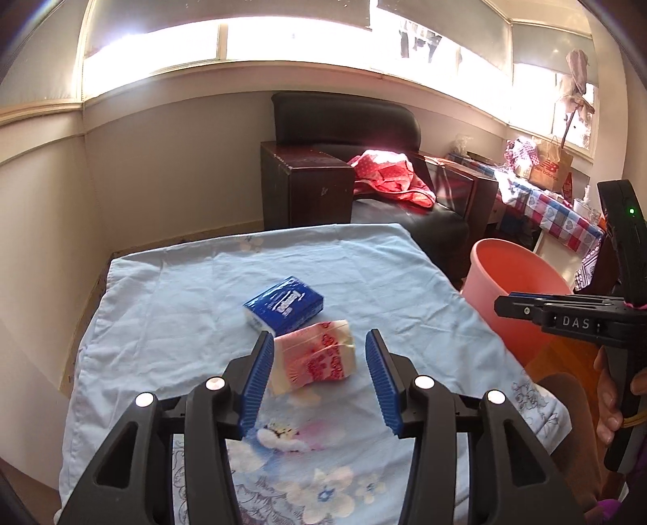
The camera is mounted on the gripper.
is the camera less than 60 cm away from point column 506, row 192
Answer yes or no.
Answer:
No.
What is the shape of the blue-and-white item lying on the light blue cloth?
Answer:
A rectangular block
Compared with point column 456, row 357, is point column 248, row 179 farther from the camera? Answer yes or no.
Answer:
Yes.
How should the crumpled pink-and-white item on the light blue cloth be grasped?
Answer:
Gently, with light pressure
Find the depth of the worktop located at column 170, row 323. No need to be exact. Reply in plain English.
Answer:
In this image, the depth of the worktop located at column 170, row 323 is roughly 25 cm.
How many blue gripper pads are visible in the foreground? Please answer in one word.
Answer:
Two
how far the worktop located at column 170, row 323 from point column 229, row 426
No need to be exact. Reply in plain English.
Answer:
The vector from the worktop located at column 170, row 323 to point column 229, row 426 has a length of 25 cm.
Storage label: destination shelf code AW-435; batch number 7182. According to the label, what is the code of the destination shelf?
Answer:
The destination shelf code is AW-435.
